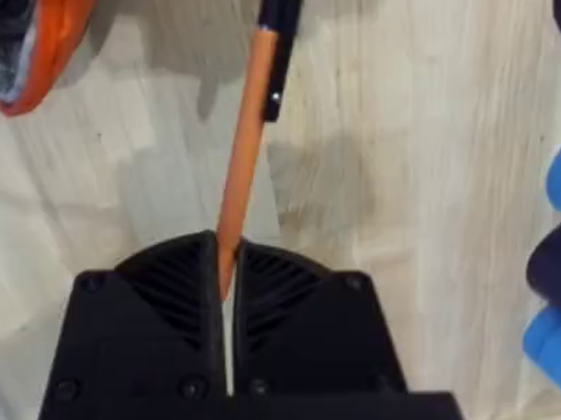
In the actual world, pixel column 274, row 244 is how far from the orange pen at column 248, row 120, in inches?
Roughly 6.4 inches.
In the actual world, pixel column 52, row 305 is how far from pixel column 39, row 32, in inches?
Roughly 8.4 inches.
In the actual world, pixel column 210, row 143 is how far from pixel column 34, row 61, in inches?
Roughly 5.5 inches.
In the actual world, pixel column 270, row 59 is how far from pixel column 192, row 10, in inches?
Roughly 4.0 inches.
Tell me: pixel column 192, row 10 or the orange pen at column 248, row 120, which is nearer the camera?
The orange pen at column 248, row 120.
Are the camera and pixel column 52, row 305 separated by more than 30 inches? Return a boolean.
False
